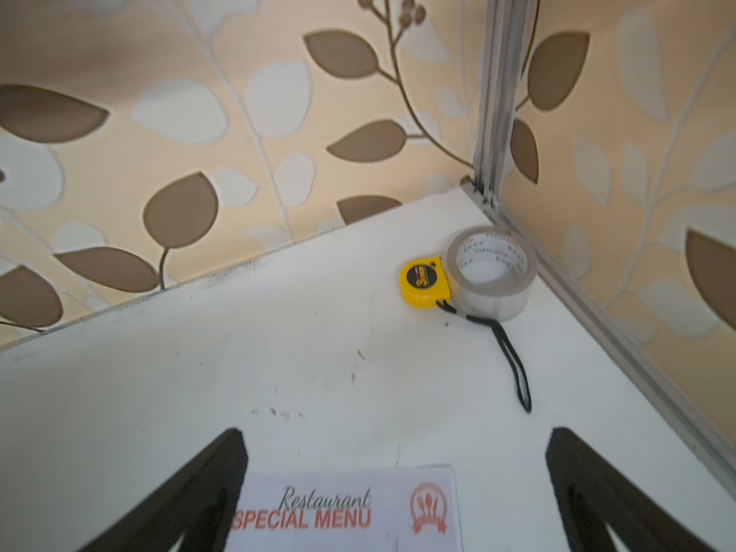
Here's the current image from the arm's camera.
Seen in this image, does the yellow tape measure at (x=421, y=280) lie right or left of the gripper? Right
Ignoring left and right, is the paper at (x=384, y=510) up or down from the yellow tape measure in the picture? Down
Would the gripper's fingertips be short of the paper at (x=384, y=510) after a 44 mm push forward? Yes
